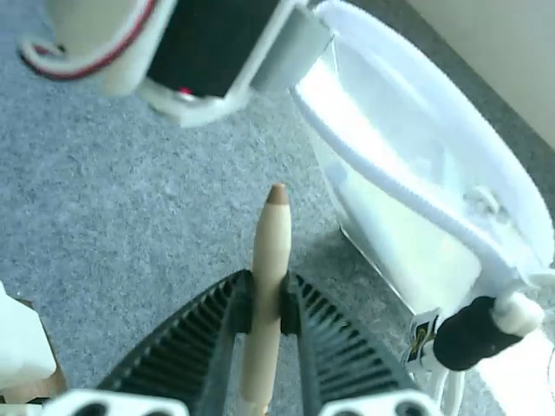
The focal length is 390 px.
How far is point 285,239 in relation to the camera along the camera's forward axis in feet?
0.401

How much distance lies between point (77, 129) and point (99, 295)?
0.148 m

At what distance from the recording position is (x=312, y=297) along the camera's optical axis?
11.5 centimetres

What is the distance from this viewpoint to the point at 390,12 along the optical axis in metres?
0.499

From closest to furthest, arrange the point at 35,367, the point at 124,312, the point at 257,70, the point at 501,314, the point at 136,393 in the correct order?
the point at 136,393
the point at 257,70
the point at 501,314
the point at 35,367
the point at 124,312

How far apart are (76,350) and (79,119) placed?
0.635 ft

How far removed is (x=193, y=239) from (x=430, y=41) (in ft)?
1.264

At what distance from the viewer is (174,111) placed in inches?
3.59

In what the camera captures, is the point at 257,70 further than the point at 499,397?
No

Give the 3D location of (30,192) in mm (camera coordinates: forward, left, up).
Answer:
(297, 195, 12)

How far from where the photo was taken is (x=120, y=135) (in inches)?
13.23

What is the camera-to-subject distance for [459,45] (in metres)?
0.480

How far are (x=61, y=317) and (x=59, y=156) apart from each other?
13.2 centimetres

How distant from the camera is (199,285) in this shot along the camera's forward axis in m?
0.285

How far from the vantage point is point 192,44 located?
0.083m

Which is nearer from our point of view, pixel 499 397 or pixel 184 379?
pixel 184 379

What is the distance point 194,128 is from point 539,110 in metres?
0.369

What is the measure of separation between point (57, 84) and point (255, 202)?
20.9 centimetres

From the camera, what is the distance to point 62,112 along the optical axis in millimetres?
337

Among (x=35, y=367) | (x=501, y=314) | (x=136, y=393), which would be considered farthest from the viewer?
(x=35, y=367)

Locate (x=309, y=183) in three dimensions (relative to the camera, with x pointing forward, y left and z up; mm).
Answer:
(348, -19, 22)

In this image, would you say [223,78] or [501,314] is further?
[501,314]

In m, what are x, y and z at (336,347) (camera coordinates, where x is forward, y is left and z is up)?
(0.093, -0.012, -0.033)
